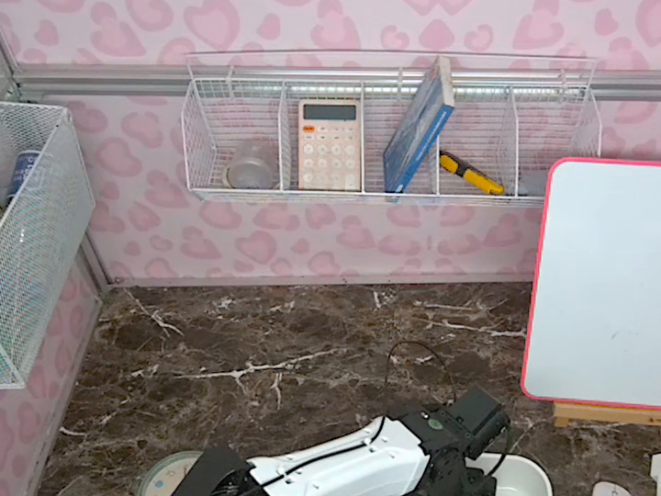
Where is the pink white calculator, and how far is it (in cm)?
(330, 152), 96.8 cm
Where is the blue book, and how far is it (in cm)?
(413, 141), 91.4 cm
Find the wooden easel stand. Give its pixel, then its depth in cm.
(564, 412), 101.5 cm
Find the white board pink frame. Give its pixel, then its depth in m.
(641, 281), 0.924 m
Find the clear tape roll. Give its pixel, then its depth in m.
(245, 174), 0.992 m
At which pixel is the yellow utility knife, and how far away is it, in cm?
(451, 163), 100.2 cm
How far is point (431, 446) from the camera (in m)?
0.64
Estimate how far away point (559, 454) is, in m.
1.01
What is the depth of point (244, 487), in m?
0.53
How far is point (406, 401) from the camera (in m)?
1.07
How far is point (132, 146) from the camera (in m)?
1.07
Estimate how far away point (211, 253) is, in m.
1.23
